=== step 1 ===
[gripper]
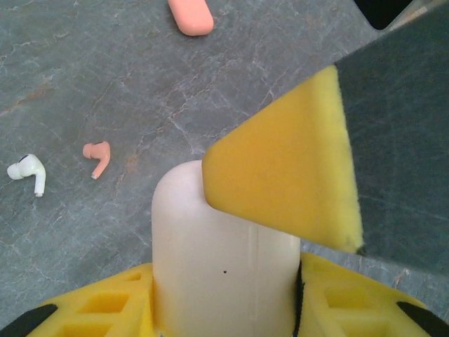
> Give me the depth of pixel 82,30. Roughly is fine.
That's 271 mm.
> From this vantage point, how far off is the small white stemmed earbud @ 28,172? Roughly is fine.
Its depth is about 209 mm.
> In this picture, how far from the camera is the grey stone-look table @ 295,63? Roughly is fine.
Looks like 384 mm.
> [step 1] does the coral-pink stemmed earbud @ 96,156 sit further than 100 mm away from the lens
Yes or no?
yes
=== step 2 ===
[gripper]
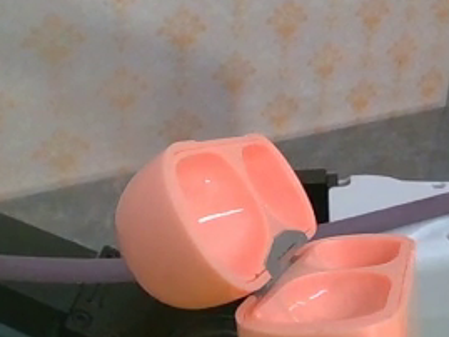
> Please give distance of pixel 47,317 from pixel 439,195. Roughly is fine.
About 146 mm.
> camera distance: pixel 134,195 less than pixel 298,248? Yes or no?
yes
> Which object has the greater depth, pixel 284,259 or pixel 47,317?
Probably pixel 47,317.
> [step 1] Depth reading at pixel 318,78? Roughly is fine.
51 mm from the camera.
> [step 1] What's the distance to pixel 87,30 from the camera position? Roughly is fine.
It's roughly 273 mm from the lens.
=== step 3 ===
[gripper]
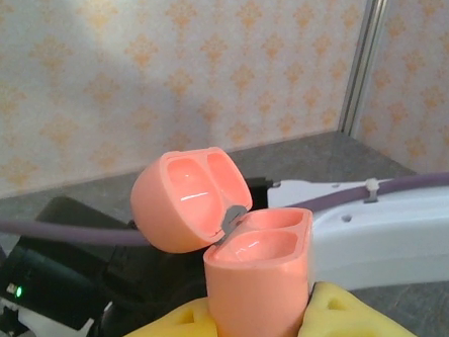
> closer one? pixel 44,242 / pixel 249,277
Pixel 249,277, it seems.
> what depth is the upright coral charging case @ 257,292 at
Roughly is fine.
It's about 71 mm away.
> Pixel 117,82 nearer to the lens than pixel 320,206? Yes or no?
no
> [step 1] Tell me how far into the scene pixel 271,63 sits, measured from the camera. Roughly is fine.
Its depth is about 364 mm.
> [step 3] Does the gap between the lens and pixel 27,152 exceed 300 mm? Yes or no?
yes
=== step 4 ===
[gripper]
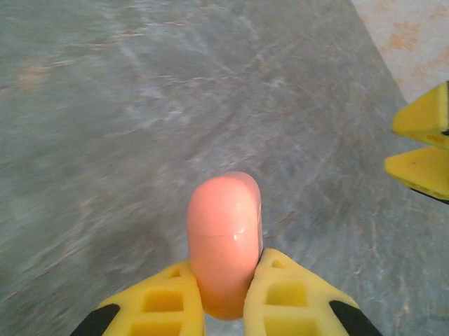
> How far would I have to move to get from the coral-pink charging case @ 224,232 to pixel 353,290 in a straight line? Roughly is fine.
My estimate is 212 mm.
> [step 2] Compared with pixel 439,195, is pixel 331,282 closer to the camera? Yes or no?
yes
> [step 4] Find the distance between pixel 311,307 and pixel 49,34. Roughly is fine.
They're about 184 mm apart.
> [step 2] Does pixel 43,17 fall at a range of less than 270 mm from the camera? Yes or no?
no
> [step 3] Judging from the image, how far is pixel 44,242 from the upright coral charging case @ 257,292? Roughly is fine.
It's about 192 mm.
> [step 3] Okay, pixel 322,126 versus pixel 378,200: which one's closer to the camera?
Should be pixel 378,200.
